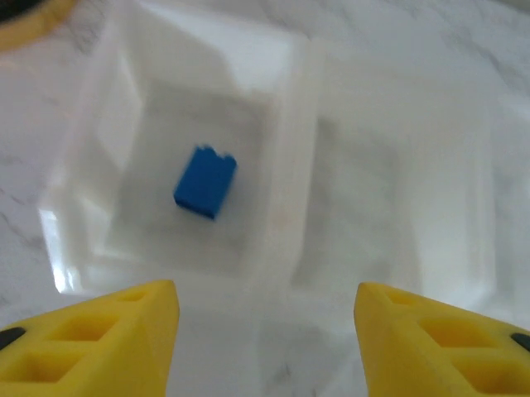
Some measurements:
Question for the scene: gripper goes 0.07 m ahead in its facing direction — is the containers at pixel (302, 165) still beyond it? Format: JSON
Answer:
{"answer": true}
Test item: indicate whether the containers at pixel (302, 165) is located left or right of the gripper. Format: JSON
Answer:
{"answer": "right"}
